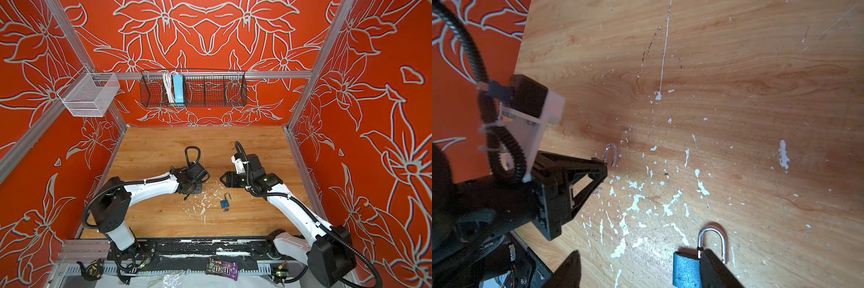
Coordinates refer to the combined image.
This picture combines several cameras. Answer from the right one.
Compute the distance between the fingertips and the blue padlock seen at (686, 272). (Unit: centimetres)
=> 15.0 cm
